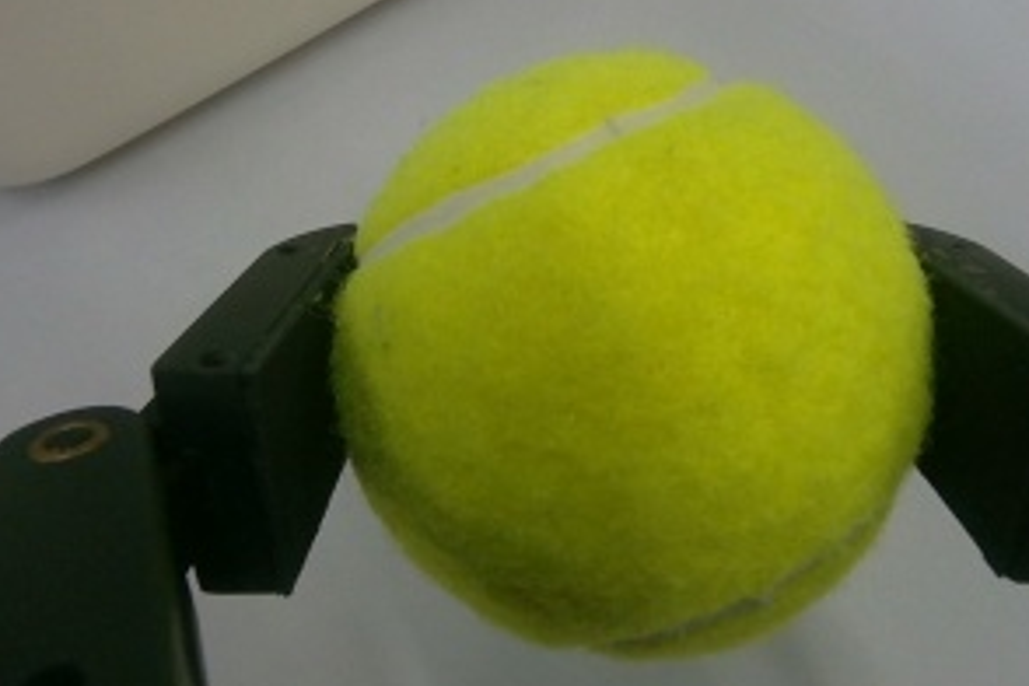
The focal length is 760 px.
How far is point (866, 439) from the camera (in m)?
0.074
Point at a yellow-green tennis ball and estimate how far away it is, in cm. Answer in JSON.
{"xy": [631, 358], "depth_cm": 6.9}
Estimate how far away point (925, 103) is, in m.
0.187
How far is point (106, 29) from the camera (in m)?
0.151
